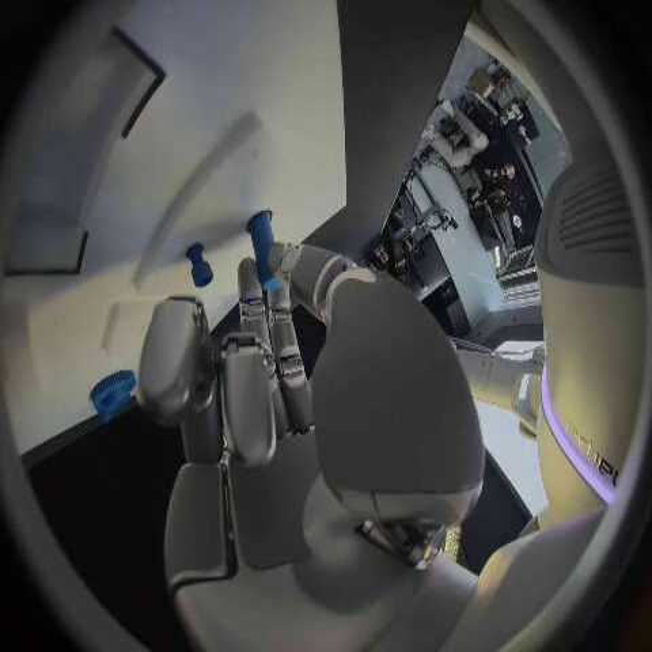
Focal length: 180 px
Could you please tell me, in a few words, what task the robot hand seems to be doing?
Grasping a blue peg-like part
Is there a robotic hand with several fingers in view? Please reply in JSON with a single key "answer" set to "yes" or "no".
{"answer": "yes"}
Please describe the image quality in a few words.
Slightly soft, with fisheye distortion and dark corners
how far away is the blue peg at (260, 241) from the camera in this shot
12.2 centimetres
